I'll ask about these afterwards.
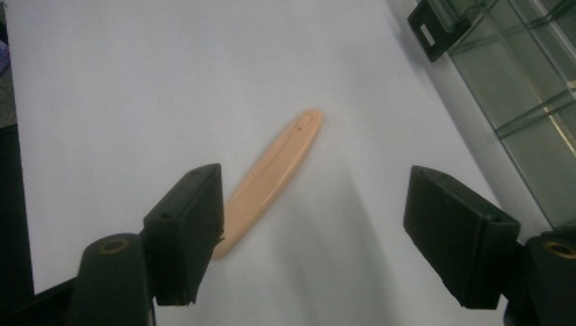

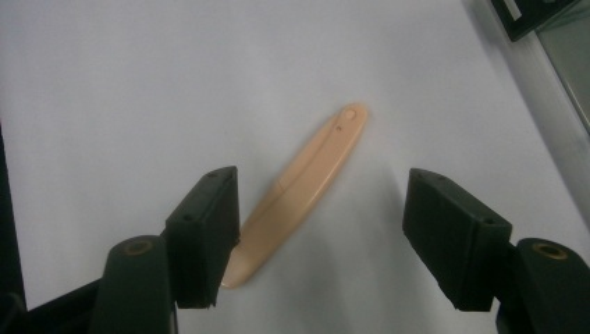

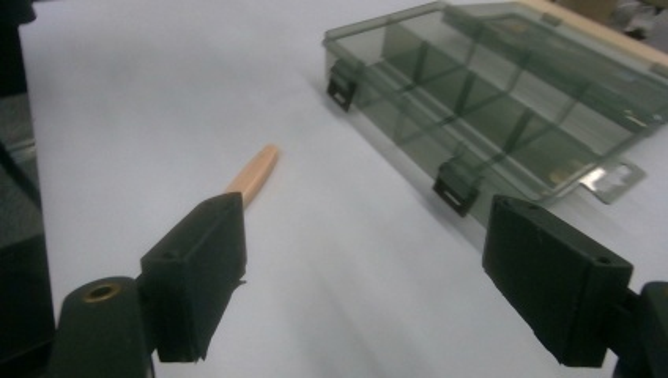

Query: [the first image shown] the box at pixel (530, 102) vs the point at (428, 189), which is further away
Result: The box at pixel (530, 102)
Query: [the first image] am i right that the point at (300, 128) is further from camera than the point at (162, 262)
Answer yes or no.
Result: Yes
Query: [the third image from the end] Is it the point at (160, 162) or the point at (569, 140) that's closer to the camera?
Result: The point at (569, 140)
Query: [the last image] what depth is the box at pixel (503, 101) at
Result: ~227 mm
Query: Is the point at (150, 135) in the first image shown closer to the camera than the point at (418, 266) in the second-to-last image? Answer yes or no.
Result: No
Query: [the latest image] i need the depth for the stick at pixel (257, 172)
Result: ~216 mm
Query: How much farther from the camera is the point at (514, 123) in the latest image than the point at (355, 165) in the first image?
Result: 89 mm
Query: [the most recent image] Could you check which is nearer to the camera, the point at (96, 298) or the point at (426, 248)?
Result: The point at (96, 298)
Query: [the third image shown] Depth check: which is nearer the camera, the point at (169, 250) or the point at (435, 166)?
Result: The point at (169, 250)
